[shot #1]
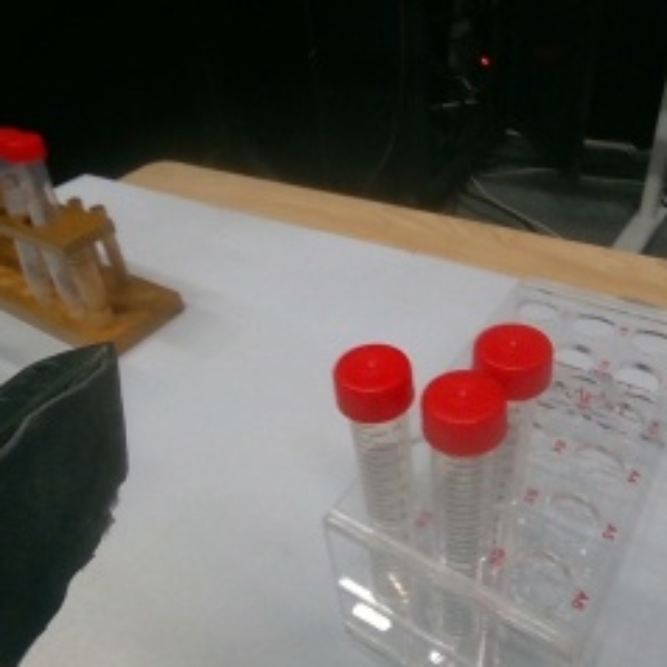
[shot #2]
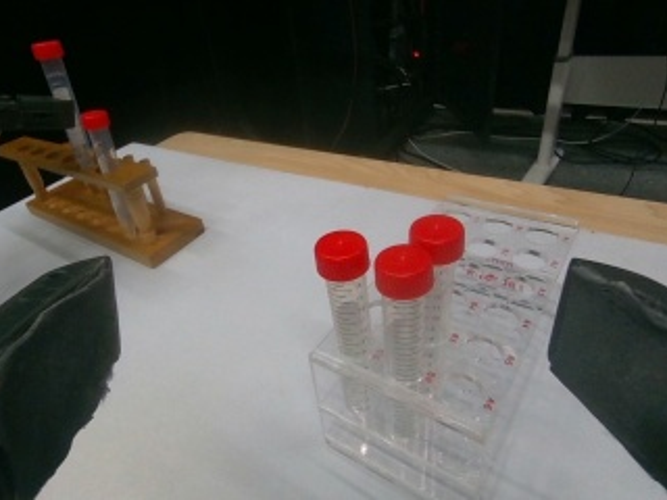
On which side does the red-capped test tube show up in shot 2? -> left
